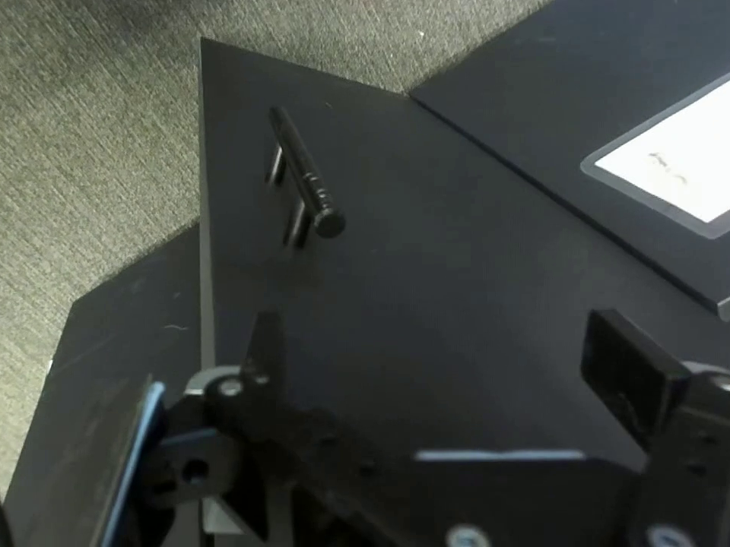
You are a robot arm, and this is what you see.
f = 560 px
In this image, the depth of the spot at pixel (x=30, y=52) is roughly 83 centimetres.
The depth of the spot at pixel (x=575, y=504) is 9 centimetres.
As the crow flies, the spot at pixel (x=30, y=52) to the spot at pixel (x=575, y=504) is 100 centimetres.
Taking depth into account, the spot at pixel (x=14, y=128) and the spot at pixel (x=24, y=41) are 14 centimetres apart.
In camera coordinates, the spot at pixel (x=14, y=128) has a depth of 88 centimetres.
